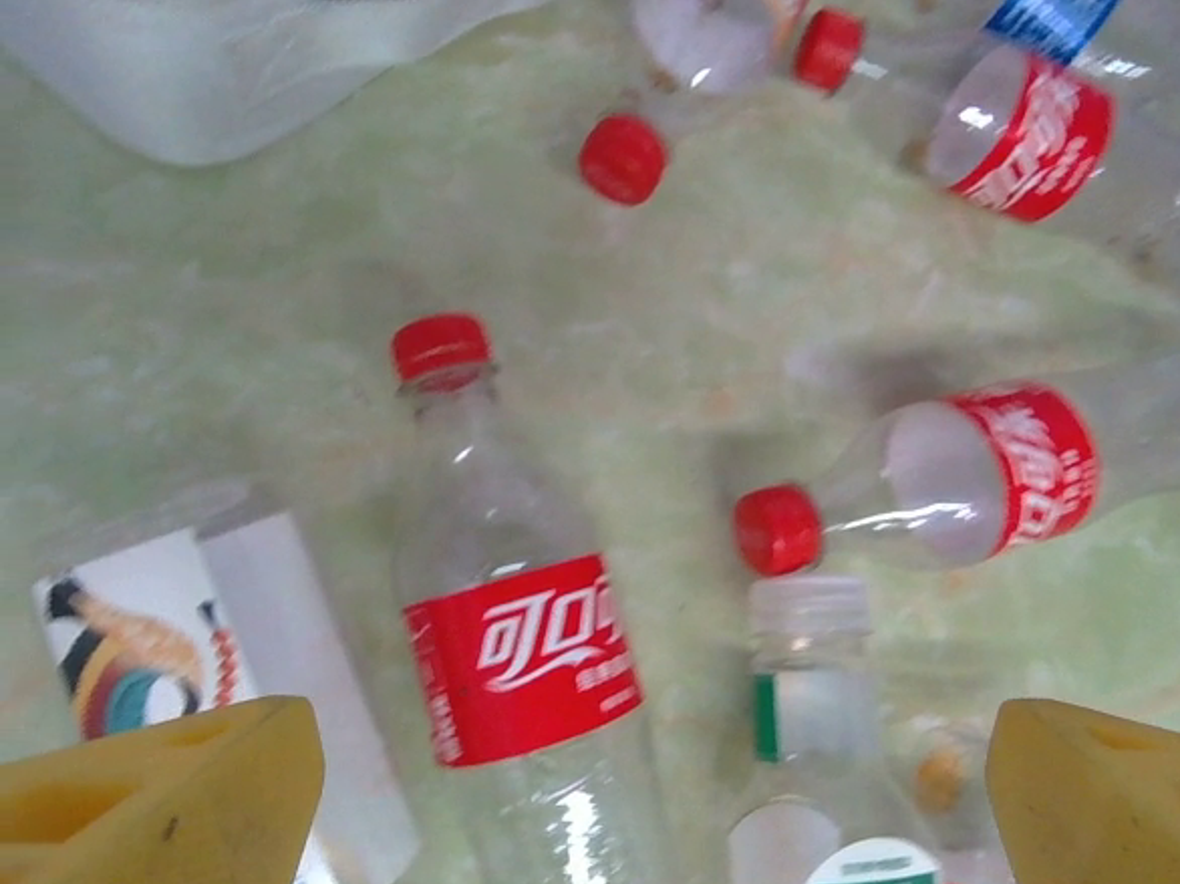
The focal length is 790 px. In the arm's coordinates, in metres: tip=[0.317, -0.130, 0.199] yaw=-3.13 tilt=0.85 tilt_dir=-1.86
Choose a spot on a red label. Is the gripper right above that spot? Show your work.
Red label: pixel (526, 665)
Where the gripper would land: (504, 681)
Offset right in the image ~ 0.005 m
Offset up in the image ~ 0.004 m
Image right, in the arm's axes = (cos(yaw), sin(yaw)) = (cos(-3.13), sin(-3.13)) = (-1.000, -0.012)
Image up, in the arm's axes = (-sin(yaw), cos(yaw)) = (0.012, -1.000)
Move = offset right * image right + offset up * image up = 0.005 * (-1.000, -0.012) + 0.004 * (0.012, -1.000) = (-0.005, -0.004) m
Target = tip + move = (0.317, -0.130) + (-0.005, -0.004) = (0.312, -0.134) m
Length of the move = sqrt((-0.005)**2 + (-0.004)**2) = 0.006 m
Lined up (within 0.02 m)? 0.006 < 0.02, so yes
